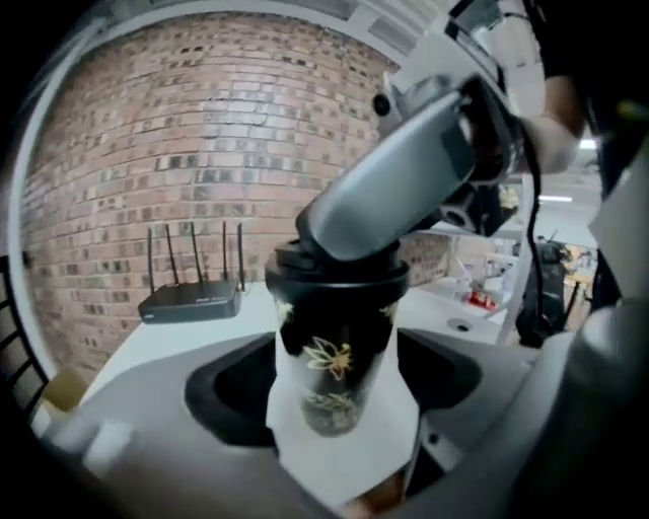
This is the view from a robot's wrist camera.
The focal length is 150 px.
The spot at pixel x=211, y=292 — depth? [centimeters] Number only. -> 32.3
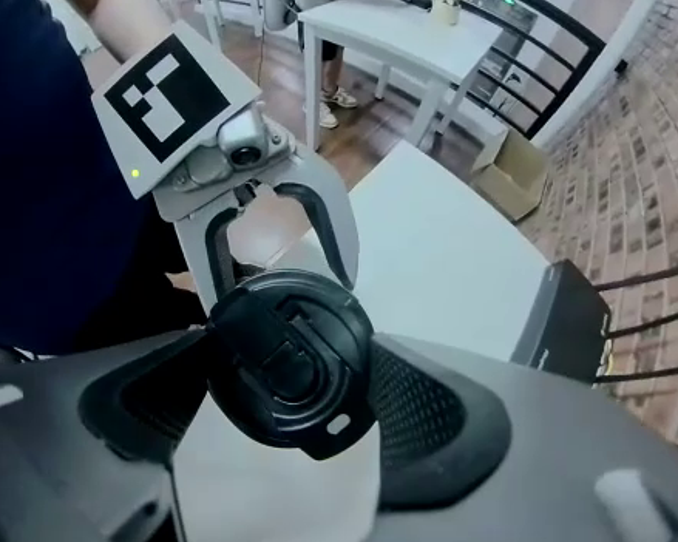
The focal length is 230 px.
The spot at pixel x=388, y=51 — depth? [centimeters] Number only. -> 49.8
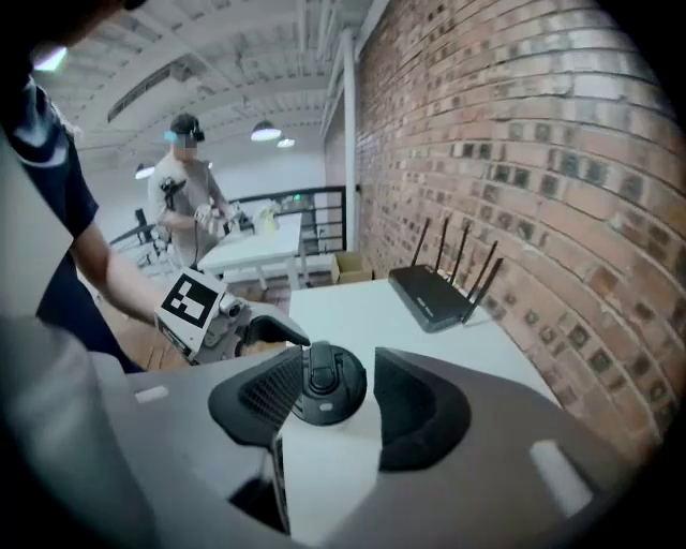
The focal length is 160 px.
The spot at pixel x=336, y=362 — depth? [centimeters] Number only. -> 17.5
